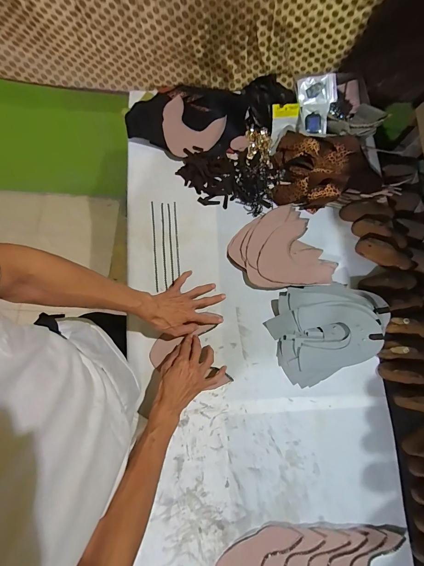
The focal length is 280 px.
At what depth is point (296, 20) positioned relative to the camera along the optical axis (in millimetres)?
720

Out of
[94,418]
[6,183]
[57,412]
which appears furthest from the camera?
[6,183]

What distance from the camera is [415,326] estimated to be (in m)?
0.639

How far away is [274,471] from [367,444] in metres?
0.213

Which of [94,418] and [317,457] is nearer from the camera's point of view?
[94,418]

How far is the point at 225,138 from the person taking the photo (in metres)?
0.769

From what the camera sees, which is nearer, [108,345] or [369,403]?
[108,345]

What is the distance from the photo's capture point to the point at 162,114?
75.6 centimetres

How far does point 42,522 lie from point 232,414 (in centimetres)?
44.6

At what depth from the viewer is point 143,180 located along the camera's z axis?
73.3cm

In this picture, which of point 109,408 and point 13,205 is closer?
point 109,408

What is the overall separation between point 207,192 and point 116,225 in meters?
0.940

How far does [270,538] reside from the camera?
562mm

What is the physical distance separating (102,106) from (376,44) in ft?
2.869

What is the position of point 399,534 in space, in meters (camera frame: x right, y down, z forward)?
(0.380, 0.510, 0.572)

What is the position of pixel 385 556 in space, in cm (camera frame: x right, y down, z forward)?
(34.7, 54.6, 56.5)

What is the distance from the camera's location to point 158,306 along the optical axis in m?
0.559

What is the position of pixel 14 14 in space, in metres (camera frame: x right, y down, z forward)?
(-0.517, -0.699, 0.737)

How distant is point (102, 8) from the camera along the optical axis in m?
0.713

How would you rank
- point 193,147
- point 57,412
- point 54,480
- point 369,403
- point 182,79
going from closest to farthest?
point 54,480, point 57,412, point 369,403, point 193,147, point 182,79

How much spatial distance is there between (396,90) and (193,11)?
658 millimetres

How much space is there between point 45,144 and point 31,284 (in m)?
1.170

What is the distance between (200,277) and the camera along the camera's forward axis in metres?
0.683
